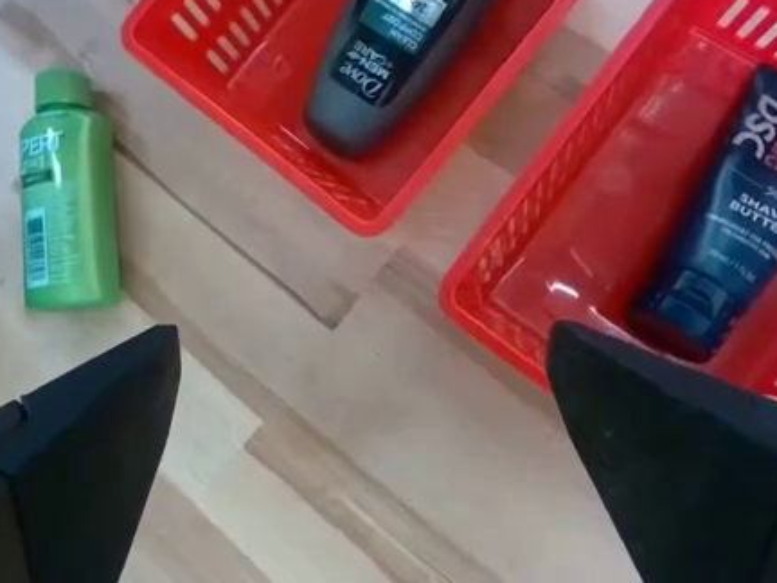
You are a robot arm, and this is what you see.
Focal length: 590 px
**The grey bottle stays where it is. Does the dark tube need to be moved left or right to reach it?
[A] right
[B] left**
B

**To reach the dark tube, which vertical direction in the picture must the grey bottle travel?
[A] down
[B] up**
A

